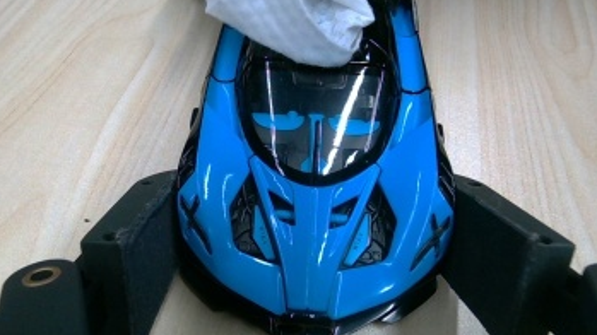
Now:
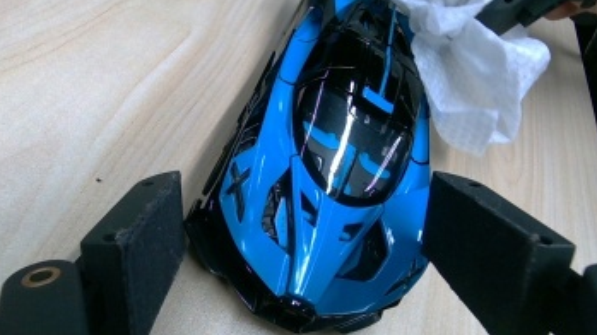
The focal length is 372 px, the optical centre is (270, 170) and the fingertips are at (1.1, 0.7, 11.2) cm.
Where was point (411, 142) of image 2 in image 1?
[398, 75]
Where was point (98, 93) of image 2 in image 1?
[74, 135]
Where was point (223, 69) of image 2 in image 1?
[193, 68]
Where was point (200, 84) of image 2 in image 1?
[173, 92]
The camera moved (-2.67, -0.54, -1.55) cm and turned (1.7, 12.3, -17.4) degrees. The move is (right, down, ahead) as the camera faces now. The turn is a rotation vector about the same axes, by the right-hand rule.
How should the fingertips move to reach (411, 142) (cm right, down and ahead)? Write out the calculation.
In image 1: (398, 75)
Lens distortion: small
Corrected for the turn = (398, 75) rotated by (-1.7, -12.3, 17.4) degrees = (333, 120)
Shift in x = 333 - 411 = -78 px
Pixels from centre = 333 - 270 = 63 px
Depth = (focal length * move right - pixels from centre * move ahead) / shift = (372 * (-2.67) - 63 * (-1.55)) / (-78) = (-993.24 - (-97.65)) / (-78) = -895.59 / (-78) = 11.5 cm
Right of the camera = (x - centre x) * depth / focal length = (411 - 270) * 11.5 / 372 = 4.4 cm
Down from the camera = (y - centre y) * depth / focal length = (142 - 170) * 11.5 / 372 = -0.9 cm
From the fingertips = (right, down, depth) - fingertips = (4.4, -0.9, 11.5) - (1.1, 0.7, 11.2) = (3.3, -1.6, 0.3) cm
If I closed now, would that point be between the fingertips? maybe
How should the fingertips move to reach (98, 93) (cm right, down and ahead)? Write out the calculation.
In image 1: (74, 135)
Lens distortion: small
Corrected for the turn = (74, 135) rotated by (-1.7, -12.3, 17.4) degrees = (-18, 63)
Shift in x = -18 - 98 = -116 px
Pixels from centre = -18 - 270 = -288 px
Depth = (focal length * move right - pixels from centre * move ahead) / shift = (372 * (-2.67) - (-288) * (-1.55)) / (-116) = (-993.24 - 446.4) / (-116) = -1439.64 / (-116) = 12.4 cm
Right of the camera = (x - centre x) * depth / focal length = (98 - 270) * 12.4 / 372 = -5.7 cm
Down from the camera = (y - centre y) * depth / focal length = (93 - 170) * 12.4 / 372 = -2.6 cm
From the fingertips = (right, down, depth) - fingertips = (-5.7, -2.6, 12.4) - (1.1, 0.7, 11.2) = (-6.8, -3.3, 1.2) cm
If I closed now, would that point be between the fingertips? no
